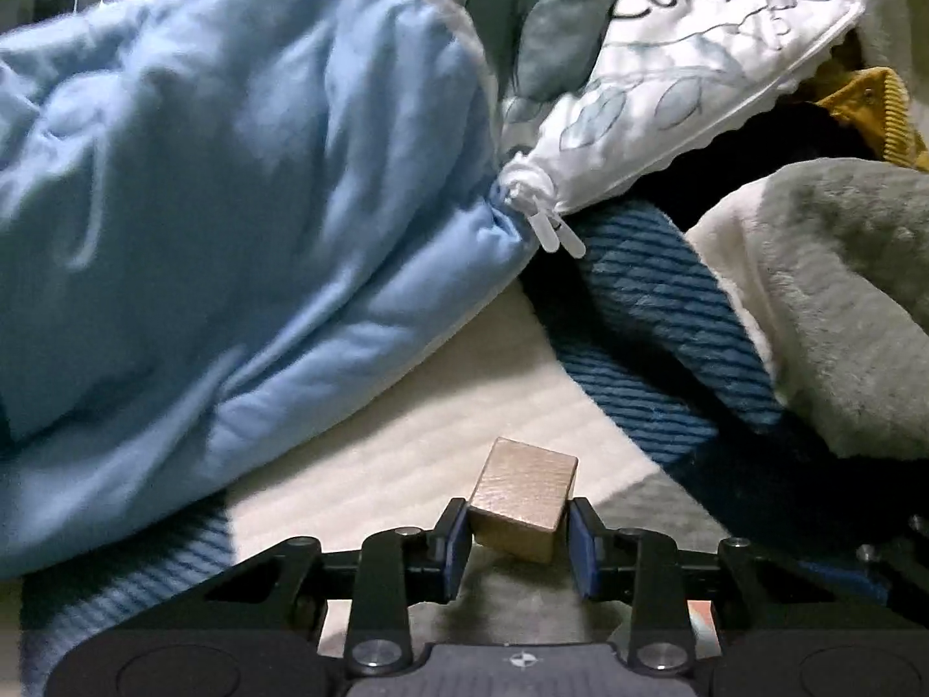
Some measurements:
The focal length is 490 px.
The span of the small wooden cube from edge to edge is 1 inch.
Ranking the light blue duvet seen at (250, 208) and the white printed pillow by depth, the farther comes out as the white printed pillow.
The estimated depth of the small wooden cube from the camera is 6 inches.
